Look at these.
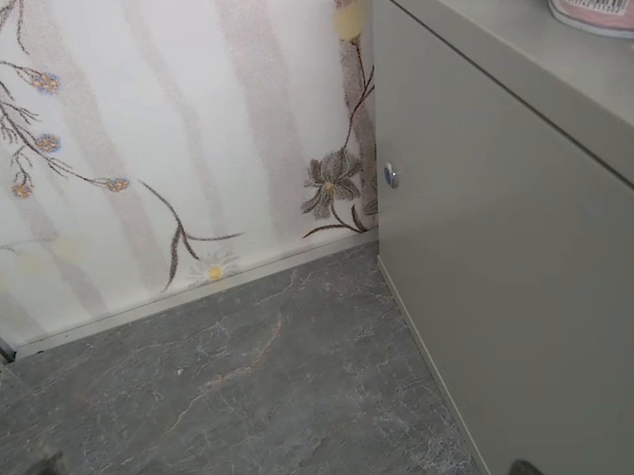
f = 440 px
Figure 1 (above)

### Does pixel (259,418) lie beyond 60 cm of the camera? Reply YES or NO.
NO

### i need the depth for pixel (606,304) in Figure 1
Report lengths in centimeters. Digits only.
20.6

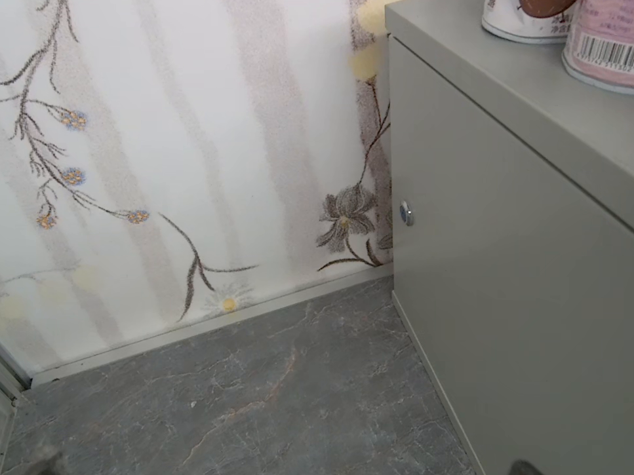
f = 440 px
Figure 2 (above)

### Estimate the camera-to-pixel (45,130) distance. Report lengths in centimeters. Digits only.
43.0

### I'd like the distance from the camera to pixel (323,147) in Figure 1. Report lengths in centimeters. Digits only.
57.0

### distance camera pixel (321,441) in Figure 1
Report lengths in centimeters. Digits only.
44.9

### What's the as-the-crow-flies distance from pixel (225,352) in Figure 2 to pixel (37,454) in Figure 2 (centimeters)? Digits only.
24.2

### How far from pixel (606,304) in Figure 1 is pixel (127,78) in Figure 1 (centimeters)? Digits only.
43.7

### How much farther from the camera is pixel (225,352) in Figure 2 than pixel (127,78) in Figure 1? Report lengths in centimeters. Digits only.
13.2

